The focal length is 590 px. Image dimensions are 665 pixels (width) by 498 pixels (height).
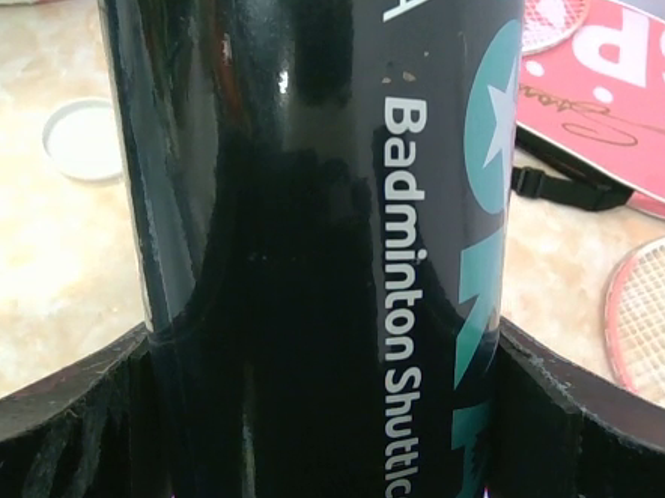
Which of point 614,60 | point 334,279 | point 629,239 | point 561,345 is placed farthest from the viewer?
point 614,60

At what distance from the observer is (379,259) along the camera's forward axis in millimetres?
81

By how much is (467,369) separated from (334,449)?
25 mm

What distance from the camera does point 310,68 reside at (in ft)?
0.234

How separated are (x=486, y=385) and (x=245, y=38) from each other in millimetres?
72

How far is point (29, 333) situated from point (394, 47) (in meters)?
0.331

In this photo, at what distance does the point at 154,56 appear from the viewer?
76 mm

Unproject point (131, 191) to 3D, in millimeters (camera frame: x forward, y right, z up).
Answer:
(92, -31, 9)

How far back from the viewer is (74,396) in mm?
87

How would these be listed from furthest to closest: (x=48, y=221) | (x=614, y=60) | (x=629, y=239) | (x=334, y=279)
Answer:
(x=614, y=60)
(x=629, y=239)
(x=48, y=221)
(x=334, y=279)

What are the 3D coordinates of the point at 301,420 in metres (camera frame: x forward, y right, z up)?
(0.089, -0.005, -0.026)

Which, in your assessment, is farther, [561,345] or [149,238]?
[561,345]

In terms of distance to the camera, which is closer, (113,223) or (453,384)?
(453,384)

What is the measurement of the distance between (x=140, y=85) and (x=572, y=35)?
1.858 ft

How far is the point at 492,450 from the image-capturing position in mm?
124

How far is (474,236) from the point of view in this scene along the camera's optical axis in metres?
0.088

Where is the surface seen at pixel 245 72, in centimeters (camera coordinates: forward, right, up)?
(7.2, -1.1, 2.2)

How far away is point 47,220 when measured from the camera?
1.219 ft

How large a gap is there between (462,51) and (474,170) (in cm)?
1.7

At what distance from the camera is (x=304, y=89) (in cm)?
7.2

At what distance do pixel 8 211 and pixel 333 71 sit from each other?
0.359 metres

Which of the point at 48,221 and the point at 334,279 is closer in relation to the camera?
the point at 334,279

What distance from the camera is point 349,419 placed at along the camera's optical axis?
3.54 inches
